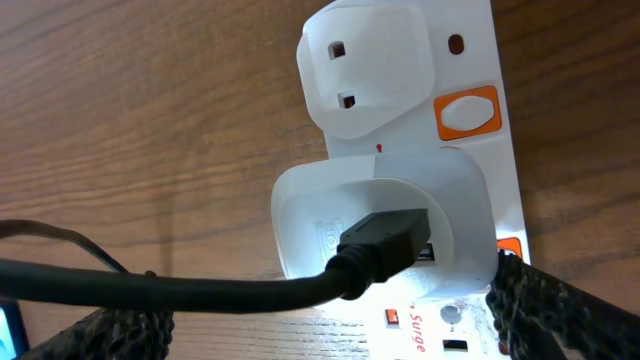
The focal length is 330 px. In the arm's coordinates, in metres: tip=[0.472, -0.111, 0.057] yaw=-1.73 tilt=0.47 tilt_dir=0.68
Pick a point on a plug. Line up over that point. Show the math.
Plug: pixel (365, 59)
Where the gripper would land: (328, 282)
Offset right in the image: about 0.004 m
Offset up in the image: about 0.075 m
Image right, in the arm's axes = (cos(yaw), sin(yaw)) = (cos(-1.73), sin(-1.73)) = (-0.159, -0.987)
Image up, in the arm's axes = (-sin(yaw), cos(yaw)) = (0.987, -0.159)
Move = offset right * image right + offset up * image up = 0.004 * (-0.159, -0.987) + 0.075 * (0.987, -0.159) = (0.073, -0.016) m
Goal = tip + move = (0.472, -0.111) + (0.073, -0.016) = (0.545, -0.127) m
Distance to move = sqrt(0.073^2 + (-0.016)^2) = 0.075 m
Lined up before the move (within 0.02 m)? 0.075 >= 0.02, so no
